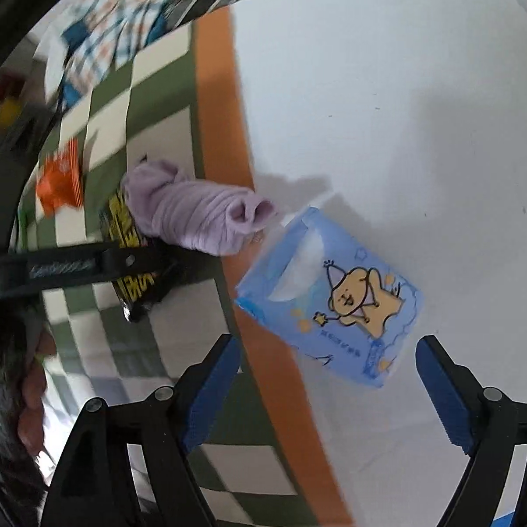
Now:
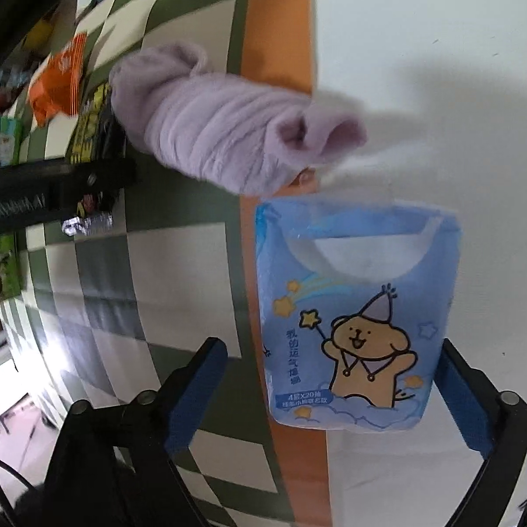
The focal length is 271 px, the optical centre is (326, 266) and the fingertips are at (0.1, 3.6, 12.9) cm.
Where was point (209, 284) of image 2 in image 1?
[211, 321]
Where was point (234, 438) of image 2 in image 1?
[246, 445]
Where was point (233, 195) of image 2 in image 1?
[215, 256]
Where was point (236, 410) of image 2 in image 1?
[244, 417]
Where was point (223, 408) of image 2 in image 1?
[234, 417]
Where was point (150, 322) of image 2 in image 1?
[171, 360]
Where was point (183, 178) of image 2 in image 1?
[181, 253]
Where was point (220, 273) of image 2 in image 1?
[217, 312]
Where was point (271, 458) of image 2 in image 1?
[281, 458]
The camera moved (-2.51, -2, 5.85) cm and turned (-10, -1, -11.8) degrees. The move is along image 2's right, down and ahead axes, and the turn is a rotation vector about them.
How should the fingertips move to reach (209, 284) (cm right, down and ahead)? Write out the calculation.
Same point in image 1: (211, 321)
Lens distortion: small
With the camera's turn undone = (211, 321) rotated by (10, 1, 11.8) degrees = (214, 250)
Shift in y = 250 - 284 = -34 px
Pixels from centre = 250 - 266 = -16 px
Depth = (focal length * move down - pixels from centre * move ahead) / shift = (271 * (-2) - (-16) * 5.85) / (-34) = (-542 - (-93.6)) / (-34) = -448.4 / (-34) = 13.2 cm
Right of the camera: about -6.1 cm
Down from the camera: about 1.0 cm
Offset = (right, down, depth) - fingertips = (-6.1, 1.0, 13.2) - (0.1, 3.6, 12.9) = (-6.2, -2.6, 0.3) cm
Between the fingers? no
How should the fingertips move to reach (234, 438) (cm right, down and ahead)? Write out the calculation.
Same point in image 1: (246, 445)
Lens distortion: significant, but it mostly cancels in the depth
With the camera's turn undone = (246, 445) rotated by (10, 1, 11.8) degrees = (231, 366)
Shift in y = 366 - 438 = -72 px
Pixels from centre = 366 - 266 = 100 px
Depth = (focal length * move down - pixels from centre * move ahead) / shift = (271 * (-2) - 100 * 5.85) / (-72) = (-542 - 585) / (-72) = -1127 / (-72) = 15.7 cm
Right of the camera: about -6.5 cm
Down from the camera: about 12.2 cm
Offset = (right, down, depth) - fingertips = (-6.5, 12.2, 15.7) - (0.1, 3.6, 12.9) = (-6.6, 8.6, 2.8) cm
Between the fingers? no
